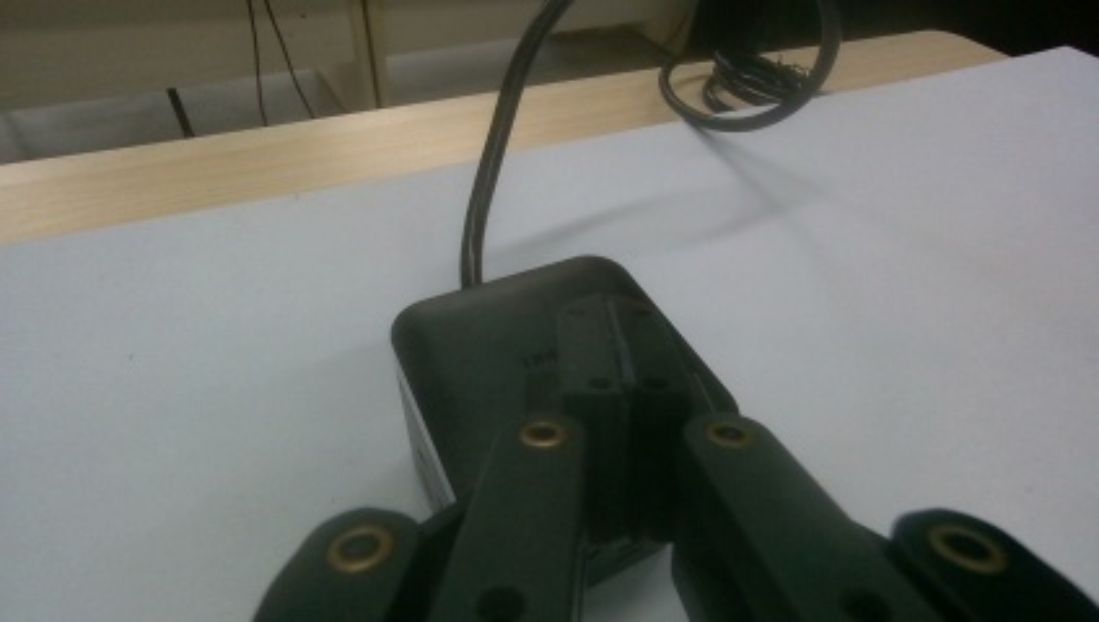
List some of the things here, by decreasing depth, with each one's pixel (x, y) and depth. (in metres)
- coiled black cable: [752, 79], 0.353 m
- coiled black cable: [491, 161], 0.188 m
- black power adapter: [473, 361], 0.118 m

